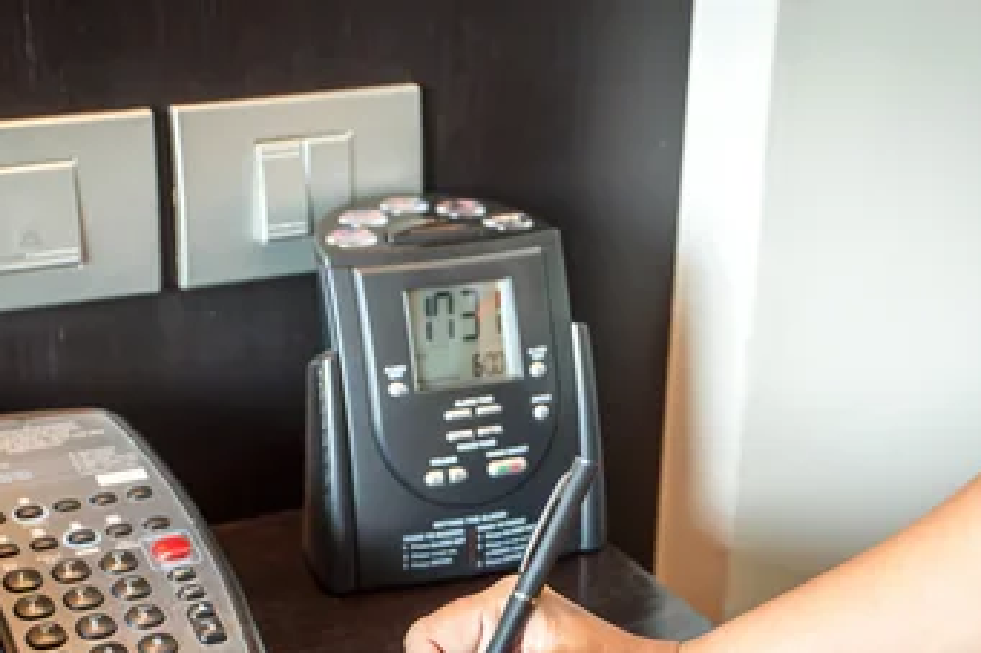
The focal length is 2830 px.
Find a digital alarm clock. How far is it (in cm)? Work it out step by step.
Pixel: (441, 392)
Edge pixels: (424, 582), (461, 199)
Span in the image = sqrt((461 - 424)^2 + (582 - 199)^2) = 385 px
Real span: about 15.8 cm
Distance = focal length * real span / span in the image = 2830 * 15.8 / 385 = 116.1 cm
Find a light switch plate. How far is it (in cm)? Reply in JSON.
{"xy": [15, 214], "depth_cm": 114.2}
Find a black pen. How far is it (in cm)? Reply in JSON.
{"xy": [525, 594], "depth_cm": 101.9}
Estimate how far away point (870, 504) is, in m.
1.332
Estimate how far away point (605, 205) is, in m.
1.266
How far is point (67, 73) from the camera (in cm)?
113.5
